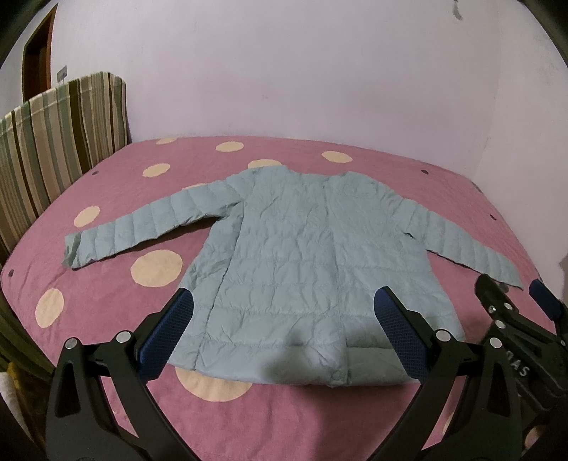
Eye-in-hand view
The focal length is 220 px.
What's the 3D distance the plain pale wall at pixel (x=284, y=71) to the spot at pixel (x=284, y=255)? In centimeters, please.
73.3
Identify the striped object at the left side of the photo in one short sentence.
It looks like a striped headboard or panel at the edge of the pink surface.
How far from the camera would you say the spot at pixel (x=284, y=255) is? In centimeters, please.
35.9
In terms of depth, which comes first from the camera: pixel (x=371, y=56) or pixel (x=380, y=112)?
pixel (x=371, y=56)
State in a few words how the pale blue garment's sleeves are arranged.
Spread out to both sides
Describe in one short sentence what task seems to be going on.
The robot seems to be laying out or folding a long-sleeved garment.
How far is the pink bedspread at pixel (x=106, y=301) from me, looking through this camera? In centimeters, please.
26.9
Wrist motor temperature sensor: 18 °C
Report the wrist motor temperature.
18 °C
